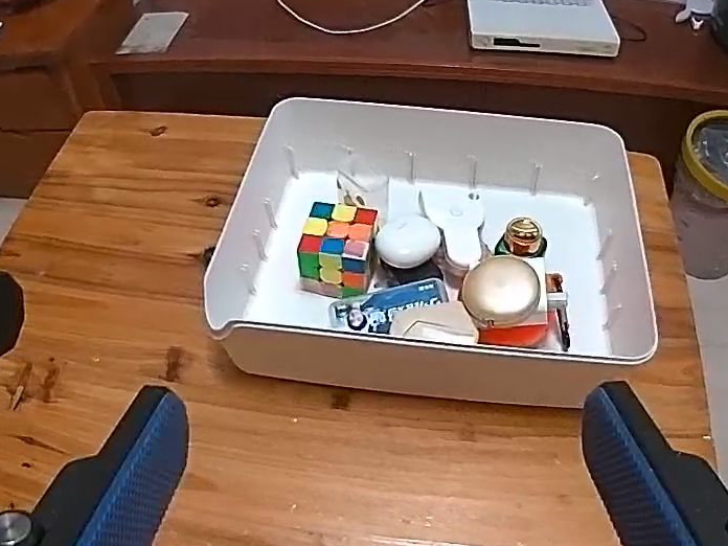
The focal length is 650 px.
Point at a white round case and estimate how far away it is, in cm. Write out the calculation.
Location: (409, 242)
Opposite edges: (378, 253), (440, 230)
Size in the image = sqrt((440 - 378)^2 + (253 - 230)^2) = 66 px
Real size ≈ 5.3 cm
Distance from the camera = focal length * real size / size in the image = 650 * 5.3 / 66 = 52.2 cm
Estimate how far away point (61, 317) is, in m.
0.509
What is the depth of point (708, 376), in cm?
118.6
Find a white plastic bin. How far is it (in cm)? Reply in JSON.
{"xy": [631, 236], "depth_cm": 47.6}
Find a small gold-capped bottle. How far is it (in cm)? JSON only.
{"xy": [524, 236], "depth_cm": 51.5}
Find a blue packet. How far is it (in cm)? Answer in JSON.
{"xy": [404, 295], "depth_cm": 47.5}
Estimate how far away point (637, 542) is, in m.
0.086
